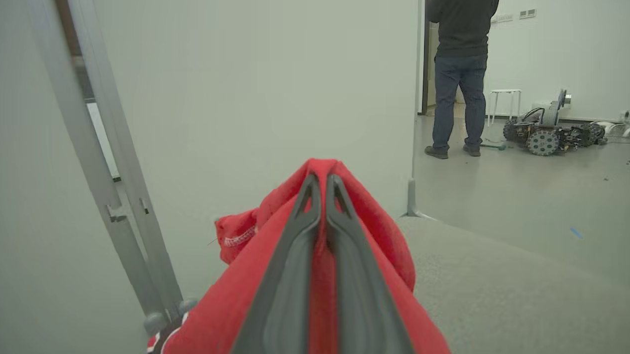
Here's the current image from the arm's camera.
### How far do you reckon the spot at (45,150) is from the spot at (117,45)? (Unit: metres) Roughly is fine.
0.20 m.

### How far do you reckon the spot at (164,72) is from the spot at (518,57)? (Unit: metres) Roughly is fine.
4.04 m.

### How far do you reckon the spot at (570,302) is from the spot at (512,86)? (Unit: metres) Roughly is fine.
3.77 m.

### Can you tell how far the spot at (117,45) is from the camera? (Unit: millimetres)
385 mm.

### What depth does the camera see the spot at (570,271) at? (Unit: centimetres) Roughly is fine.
38 cm.

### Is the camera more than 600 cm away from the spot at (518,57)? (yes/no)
No.

